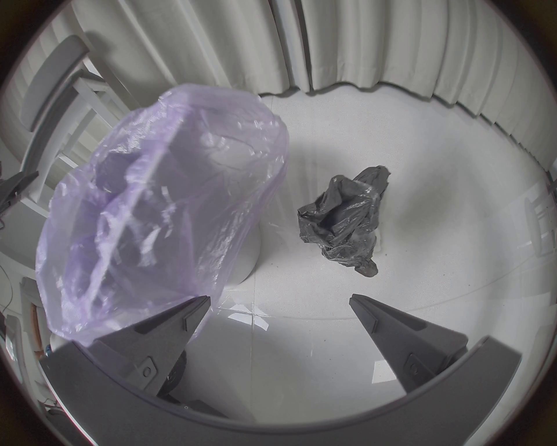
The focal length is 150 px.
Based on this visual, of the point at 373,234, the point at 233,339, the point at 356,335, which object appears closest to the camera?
the point at 373,234

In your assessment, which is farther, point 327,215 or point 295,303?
point 295,303

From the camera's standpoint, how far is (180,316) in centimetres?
5.8

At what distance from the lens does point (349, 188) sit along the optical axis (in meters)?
0.106

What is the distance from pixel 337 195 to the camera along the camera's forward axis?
0.103 metres

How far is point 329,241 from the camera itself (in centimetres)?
11.8

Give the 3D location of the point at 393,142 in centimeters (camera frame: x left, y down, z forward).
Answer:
(-30.7, -21.2, 30.3)

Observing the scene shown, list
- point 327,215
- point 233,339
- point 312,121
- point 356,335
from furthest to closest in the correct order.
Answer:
point 312,121 → point 233,339 → point 356,335 → point 327,215

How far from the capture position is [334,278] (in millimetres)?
232

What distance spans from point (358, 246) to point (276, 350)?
21.7cm

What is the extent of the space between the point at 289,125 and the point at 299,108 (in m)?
0.109

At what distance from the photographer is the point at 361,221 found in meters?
0.129

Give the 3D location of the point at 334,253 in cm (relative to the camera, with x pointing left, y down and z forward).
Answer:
(-6.4, 3.4, 16.0)

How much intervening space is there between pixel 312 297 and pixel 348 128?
1.408 feet

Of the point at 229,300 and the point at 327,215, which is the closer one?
the point at 327,215

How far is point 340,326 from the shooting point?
0.201 m

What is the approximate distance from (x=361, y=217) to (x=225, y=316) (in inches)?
10.81

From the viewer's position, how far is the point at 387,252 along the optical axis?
0.739 ft

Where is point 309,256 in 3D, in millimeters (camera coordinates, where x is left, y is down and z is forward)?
(-56, 59, 255)

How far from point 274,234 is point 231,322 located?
7.28 inches

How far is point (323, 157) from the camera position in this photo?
1.078 feet

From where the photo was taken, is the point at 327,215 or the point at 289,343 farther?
the point at 289,343

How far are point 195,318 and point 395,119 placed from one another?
2.035 ft
